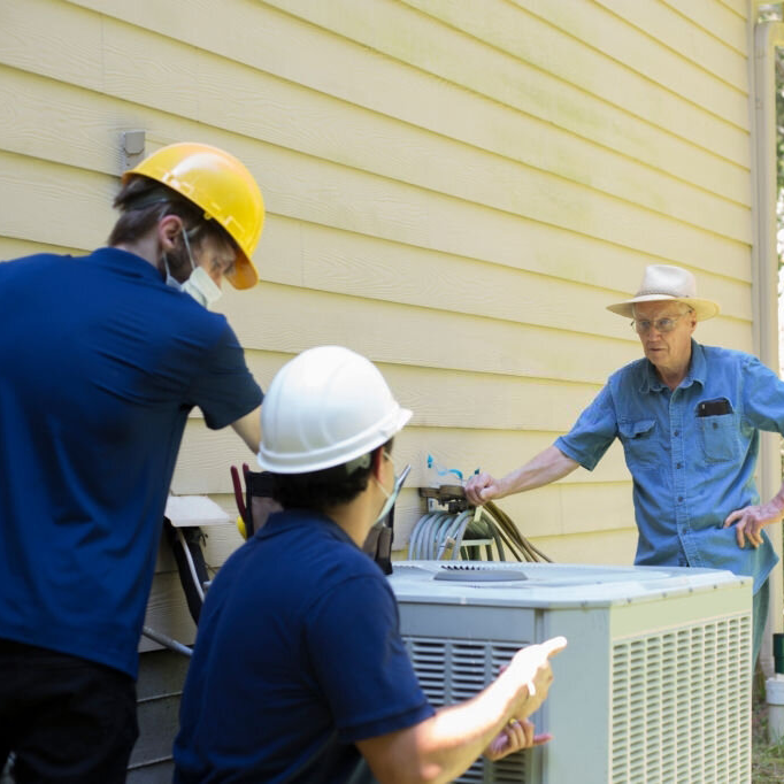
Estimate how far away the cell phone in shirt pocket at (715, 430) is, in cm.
381.6
